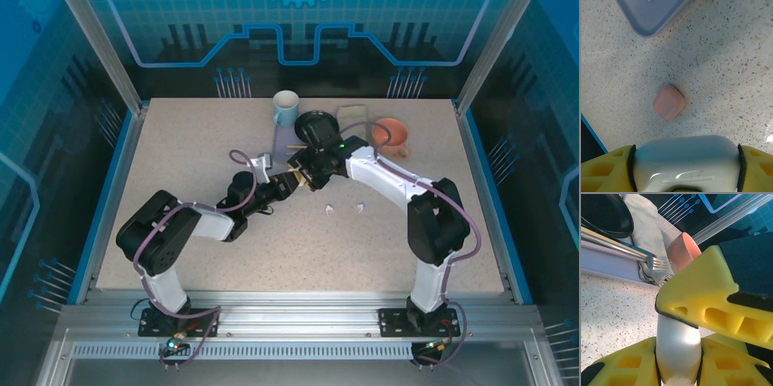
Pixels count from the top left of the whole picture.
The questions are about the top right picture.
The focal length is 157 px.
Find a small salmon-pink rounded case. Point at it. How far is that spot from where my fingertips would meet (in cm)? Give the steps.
Where the fingertips would meet: pixel (687, 155), depth ≈ 9.3 cm
Small salmon-pink rounded case: pixel (668, 102), depth ≈ 23.1 cm
Forward = object depth - fingertip depth = 23.1 - 9.3 = 13.8 cm
Right of the fingertips ≈ -2.5 cm
Down from the fingertips ≈ -2.7 cm
Straight-line distance = √(forward² + right² + down²) = √(13.8² + (-2.5)² + (-2.7)²) = 14.3 cm
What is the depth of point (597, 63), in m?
0.345
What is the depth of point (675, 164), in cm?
7.1
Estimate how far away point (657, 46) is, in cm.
22.6
